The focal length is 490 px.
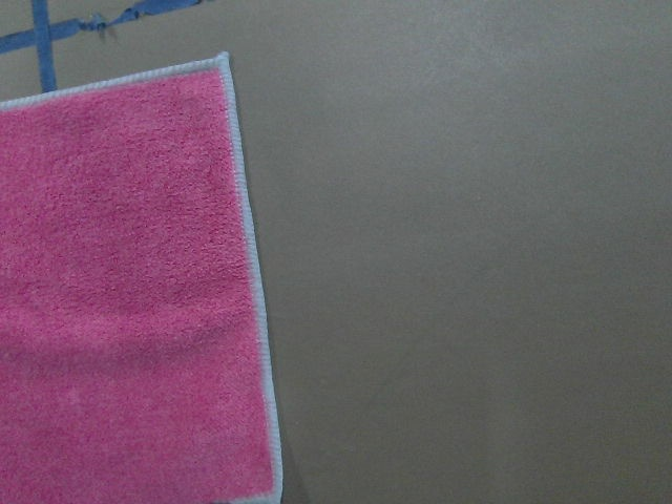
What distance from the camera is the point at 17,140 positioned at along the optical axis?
28.7cm

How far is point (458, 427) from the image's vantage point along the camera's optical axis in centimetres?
24.6

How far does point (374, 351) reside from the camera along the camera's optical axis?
0.831 ft

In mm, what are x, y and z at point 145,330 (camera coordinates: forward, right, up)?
(265, -105, -44)

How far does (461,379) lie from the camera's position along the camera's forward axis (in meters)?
0.247

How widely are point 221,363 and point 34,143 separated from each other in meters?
0.172

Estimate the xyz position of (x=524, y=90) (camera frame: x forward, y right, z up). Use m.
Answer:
(0.252, 0.097, 0.083)

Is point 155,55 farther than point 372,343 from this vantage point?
Yes

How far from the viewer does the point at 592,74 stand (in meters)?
0.248

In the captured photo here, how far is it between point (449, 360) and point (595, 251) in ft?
0.299

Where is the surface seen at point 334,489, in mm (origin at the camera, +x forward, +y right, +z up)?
(251, -2, -124)

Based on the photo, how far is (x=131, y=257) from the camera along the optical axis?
0.271 metres

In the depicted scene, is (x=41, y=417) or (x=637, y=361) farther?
(x=41, y=417)

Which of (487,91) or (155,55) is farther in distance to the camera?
(155,55)

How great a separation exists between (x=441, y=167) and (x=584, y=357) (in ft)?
0.390

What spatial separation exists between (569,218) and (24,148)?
30.8cm

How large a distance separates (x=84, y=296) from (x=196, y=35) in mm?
161

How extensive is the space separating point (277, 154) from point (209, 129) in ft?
0.135

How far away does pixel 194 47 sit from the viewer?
276 mm

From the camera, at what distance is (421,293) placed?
252 millimetres

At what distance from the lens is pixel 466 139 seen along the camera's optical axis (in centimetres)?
25.4
